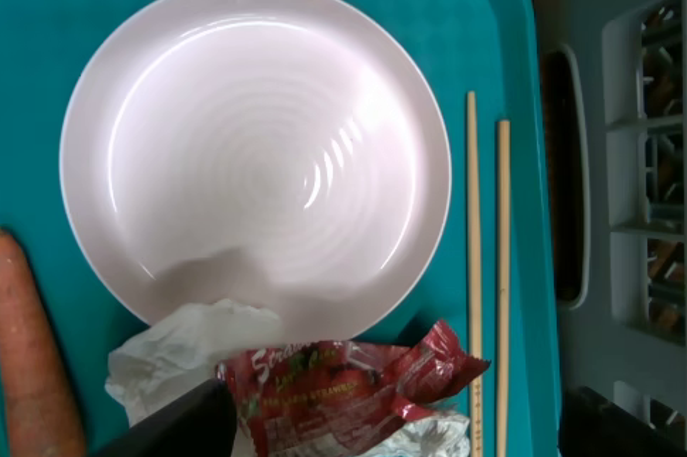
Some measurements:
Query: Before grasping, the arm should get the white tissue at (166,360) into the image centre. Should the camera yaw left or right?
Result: Left.
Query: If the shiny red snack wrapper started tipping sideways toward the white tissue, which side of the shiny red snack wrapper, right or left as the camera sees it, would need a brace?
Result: Left.
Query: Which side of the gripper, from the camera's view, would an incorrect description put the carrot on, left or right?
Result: Right.
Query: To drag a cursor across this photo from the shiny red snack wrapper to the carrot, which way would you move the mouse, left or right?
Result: Left.
